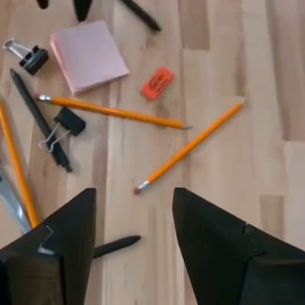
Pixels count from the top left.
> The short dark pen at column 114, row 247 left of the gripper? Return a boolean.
True
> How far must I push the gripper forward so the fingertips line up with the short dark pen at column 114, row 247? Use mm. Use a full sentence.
The approach-axis offset between the TCP and the short dark pen at column 114, row 247 is 146 mm.
